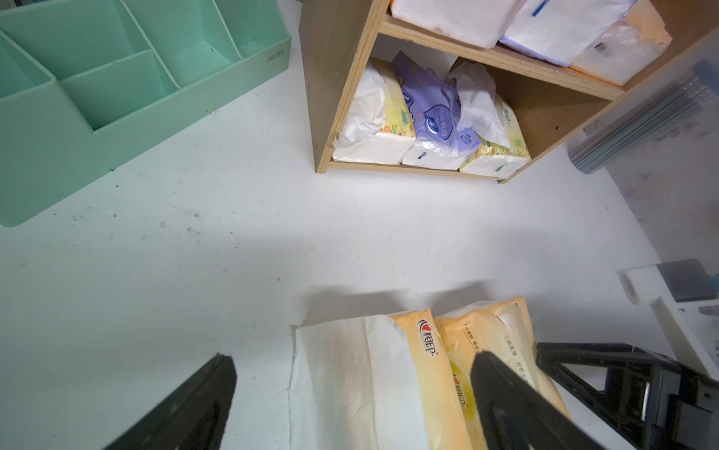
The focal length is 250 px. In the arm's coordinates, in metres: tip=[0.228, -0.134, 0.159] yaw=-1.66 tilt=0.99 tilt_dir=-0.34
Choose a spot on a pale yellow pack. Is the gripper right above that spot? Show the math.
Pale yellow pack: at (448, 435)
Spot straight below the gripper: (296, 363)
Error right in the picture ≈ 0.093 m
Error up in the picture ≈ -0.041 m
Picture right, in the arm's axes = (cos(yaw), sin(yaw)) = (cos(-1.66), sin(-1.66)) = (-0.089, -0.996)
Picture up, in the arm's axes = (-sin(yaw), cos(yaw)) = (0.996, -0.089)
Move = error right × picture right + error up × picture up = 0.093 × (-0.089, -0.996) + (-0.041) × (0.996, -0.089) = (-0.049, -0.089) m
New position = tip + move = (0.228, -0.134) + (-0.049, -0.089) = (0.179, -0.223) m
Length of the move = √((-0.049)² + (-0.089)²) = 0.102 m
Lined up (within 0.02 m)? 0.102 ≥ 0.02, so no
